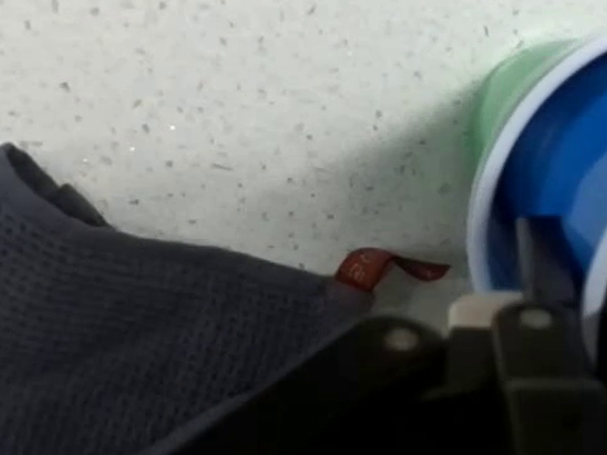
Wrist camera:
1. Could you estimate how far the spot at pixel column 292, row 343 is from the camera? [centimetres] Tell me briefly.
31.0 cm.
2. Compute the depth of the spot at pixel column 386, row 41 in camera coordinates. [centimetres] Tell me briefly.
Close to 29.4 cm.
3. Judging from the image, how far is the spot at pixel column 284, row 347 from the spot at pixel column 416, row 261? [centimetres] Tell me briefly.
approx 5.2 cm
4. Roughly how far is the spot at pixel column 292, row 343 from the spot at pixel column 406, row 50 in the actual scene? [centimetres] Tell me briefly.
Approximately 10.3 cm.
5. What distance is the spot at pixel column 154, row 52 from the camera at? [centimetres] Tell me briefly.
About 29.8 cm from the camera.
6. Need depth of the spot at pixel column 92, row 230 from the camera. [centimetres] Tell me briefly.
Around 28.0 cm.
